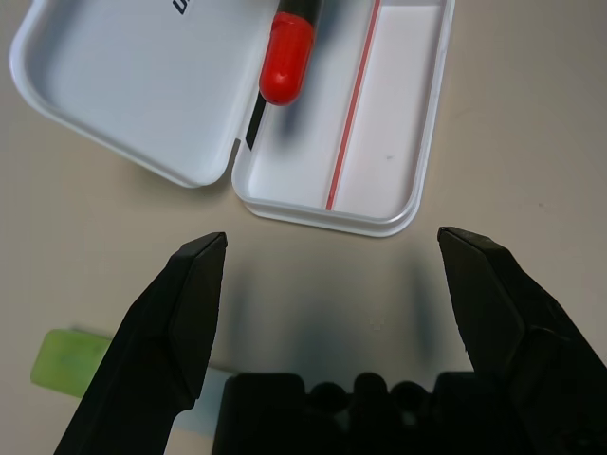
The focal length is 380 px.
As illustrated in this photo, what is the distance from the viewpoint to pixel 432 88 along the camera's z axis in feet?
0.60

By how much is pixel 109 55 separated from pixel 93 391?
12.5 centimetres

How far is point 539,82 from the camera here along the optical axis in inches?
6.98

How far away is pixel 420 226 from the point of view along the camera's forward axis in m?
0.16

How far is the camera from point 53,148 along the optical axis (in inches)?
8.67

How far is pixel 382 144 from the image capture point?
0.584 ft

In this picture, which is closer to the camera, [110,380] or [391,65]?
[110,380]

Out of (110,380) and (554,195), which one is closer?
(110,380)

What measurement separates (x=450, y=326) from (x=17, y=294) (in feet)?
0.69

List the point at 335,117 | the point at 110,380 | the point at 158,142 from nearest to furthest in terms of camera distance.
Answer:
the point at 110,380 → the point at 158,142 → the point at 335,117

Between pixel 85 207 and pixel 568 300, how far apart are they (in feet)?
0.76

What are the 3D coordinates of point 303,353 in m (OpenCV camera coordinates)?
(0.000, 0.051, 0.155)

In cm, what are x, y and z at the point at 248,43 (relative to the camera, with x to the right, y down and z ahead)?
(-2.8, -9.6, 19.4)

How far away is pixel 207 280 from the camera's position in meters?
0.10

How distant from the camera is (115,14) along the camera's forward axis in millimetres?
142

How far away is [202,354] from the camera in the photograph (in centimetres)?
9.8

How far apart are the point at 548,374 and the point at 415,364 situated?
79 mm

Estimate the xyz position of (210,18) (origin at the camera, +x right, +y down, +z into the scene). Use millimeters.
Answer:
(-44, -99, 175)

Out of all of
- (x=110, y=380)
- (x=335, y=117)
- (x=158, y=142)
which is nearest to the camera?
(x=110, y=380)

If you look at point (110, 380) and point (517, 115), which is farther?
point (517, 115)

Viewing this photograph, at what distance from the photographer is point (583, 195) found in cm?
15.6

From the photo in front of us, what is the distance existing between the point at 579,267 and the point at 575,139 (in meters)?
0.06

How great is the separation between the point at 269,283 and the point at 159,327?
0.09m
